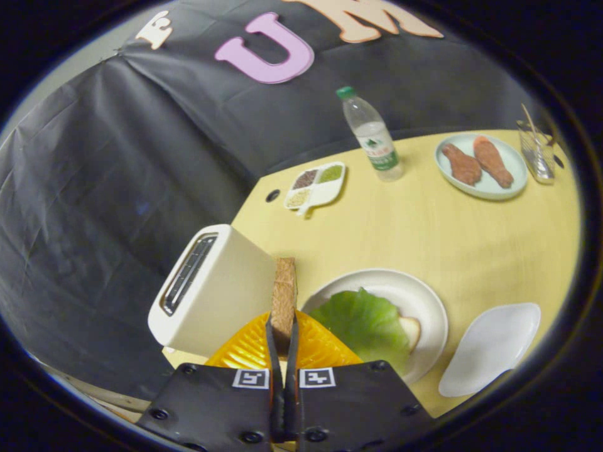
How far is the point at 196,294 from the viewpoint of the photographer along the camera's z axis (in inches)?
8.21

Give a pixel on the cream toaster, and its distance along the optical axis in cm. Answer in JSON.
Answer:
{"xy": [220, 291], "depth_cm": 23.6}

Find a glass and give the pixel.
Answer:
[537,150]

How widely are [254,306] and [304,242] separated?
0.610 ft

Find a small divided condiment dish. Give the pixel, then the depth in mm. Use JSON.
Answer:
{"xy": [315, 184], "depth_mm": 502}

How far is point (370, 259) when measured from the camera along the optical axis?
0.31 metres

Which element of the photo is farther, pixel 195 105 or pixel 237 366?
pixel 195 105

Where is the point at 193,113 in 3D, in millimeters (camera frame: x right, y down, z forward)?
(-409, -520, 613)

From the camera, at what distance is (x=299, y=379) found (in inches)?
2.27

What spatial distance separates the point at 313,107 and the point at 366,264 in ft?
1.74

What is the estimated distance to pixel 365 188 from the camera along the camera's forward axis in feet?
1.39

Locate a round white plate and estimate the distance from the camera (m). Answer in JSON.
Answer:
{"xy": [418, 295], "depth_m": 0.212}

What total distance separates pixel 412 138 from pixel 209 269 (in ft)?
1.90

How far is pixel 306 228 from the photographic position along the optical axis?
1.438ft

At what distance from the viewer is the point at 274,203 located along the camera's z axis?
597 millimetres

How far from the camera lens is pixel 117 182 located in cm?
51.2

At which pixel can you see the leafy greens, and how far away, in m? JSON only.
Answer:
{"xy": [364, 323], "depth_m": 0.216}

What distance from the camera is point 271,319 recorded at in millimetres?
112

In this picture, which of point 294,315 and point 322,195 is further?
point 322,195

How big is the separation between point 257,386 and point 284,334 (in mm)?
54

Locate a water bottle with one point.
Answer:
[370,135]

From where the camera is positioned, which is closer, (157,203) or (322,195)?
(322,195)

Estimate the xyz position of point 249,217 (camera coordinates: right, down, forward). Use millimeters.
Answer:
(-161, -31, 627)
